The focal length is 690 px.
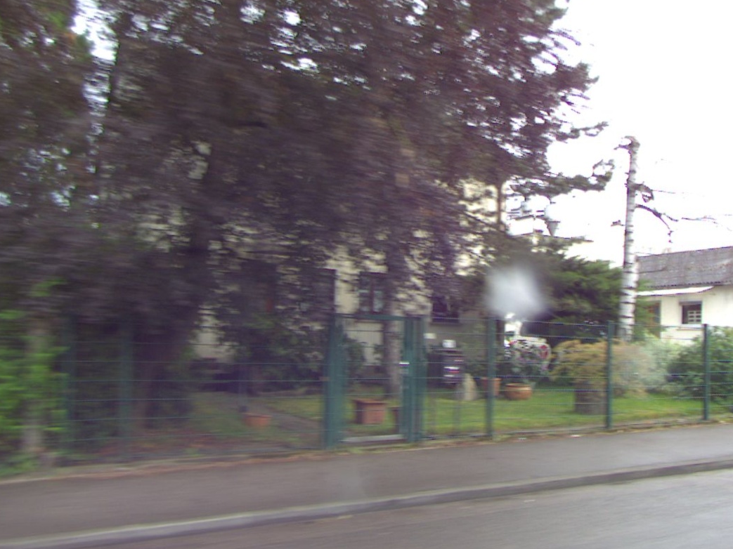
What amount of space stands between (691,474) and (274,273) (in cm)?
536

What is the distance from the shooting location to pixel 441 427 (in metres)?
9.97

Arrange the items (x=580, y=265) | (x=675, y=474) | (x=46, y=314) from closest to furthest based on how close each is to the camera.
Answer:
(x=46, y=314) → (x=675, y=474) → (x=580, y=265)

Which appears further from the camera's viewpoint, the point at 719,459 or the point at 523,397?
the point at 523,397

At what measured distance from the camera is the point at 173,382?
30.7ft

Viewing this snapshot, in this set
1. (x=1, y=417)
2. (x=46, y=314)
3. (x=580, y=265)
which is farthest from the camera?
(x=580, y=265)

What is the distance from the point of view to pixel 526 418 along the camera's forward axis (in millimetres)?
10993

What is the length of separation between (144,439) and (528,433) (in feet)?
17.9

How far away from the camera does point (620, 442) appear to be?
31.0ft

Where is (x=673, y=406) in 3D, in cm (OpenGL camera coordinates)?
(568, -235, -1259)

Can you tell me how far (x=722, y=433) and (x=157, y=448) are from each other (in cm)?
832

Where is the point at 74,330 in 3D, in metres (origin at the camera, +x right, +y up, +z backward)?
(-3.31, -0.62, -7.88)

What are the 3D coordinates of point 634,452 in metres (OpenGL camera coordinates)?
(3.48, -2.22, -8.77)

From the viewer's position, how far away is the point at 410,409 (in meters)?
9.30

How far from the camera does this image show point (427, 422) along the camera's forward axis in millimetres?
9856

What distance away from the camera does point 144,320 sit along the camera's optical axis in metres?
8.94

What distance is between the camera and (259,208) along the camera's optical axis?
7.37 metres

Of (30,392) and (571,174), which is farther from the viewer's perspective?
(571,174)

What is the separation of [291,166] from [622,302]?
1008 cm

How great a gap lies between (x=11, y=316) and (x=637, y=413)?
32.3 feet

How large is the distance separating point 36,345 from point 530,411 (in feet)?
25.3

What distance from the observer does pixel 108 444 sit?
26.4 feet

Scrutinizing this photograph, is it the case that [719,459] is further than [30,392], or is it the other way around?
[719,459]
